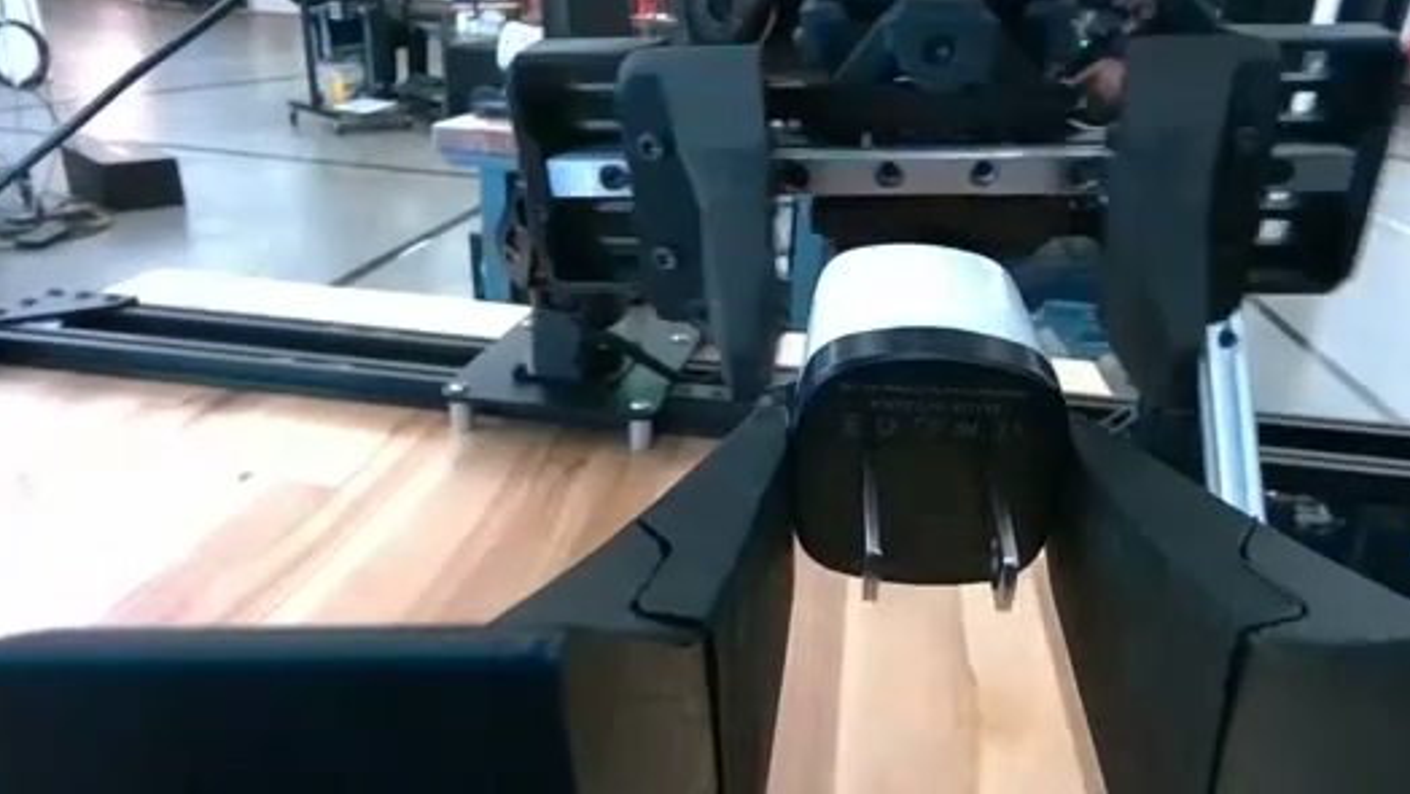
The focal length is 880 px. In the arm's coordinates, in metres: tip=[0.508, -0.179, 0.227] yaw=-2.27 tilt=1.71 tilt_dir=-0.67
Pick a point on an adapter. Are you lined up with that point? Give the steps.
Adapter: at (926, 431)
Where the gripper would land if lowered vertically: (914, 468)
Offset right in the image ≈ -0.001 m
Offset up in the image ≈ -0.015 m (as if seen from straight overhead; perspective puts the point's pixel above the landing spot)
Image right, in the arm's axes = (cos(yaw), sin(yaw)) = (cos(-2.27), sin(-2.27)) = (-0.644, -0.765)
Image up, in the arm's axes = (-sin(yaw), cos(yaw)) = (0.765, -0.644)
Move = offset right × image right + offset up × image up = -0.001 × (-0.644, -0.765) + (-0.015) × (0.765, -0.644) = (-0.011, 0.010) m
New position = tip + move = (0.508, -0.179) + (-0.011, 0.010) = (0.497, -0.169) m
Distance to move = √((-0.011)² + 0.010²) = 0.015 m
Lined up (within 0.02 m)? 0.015 < 0.02, so yes
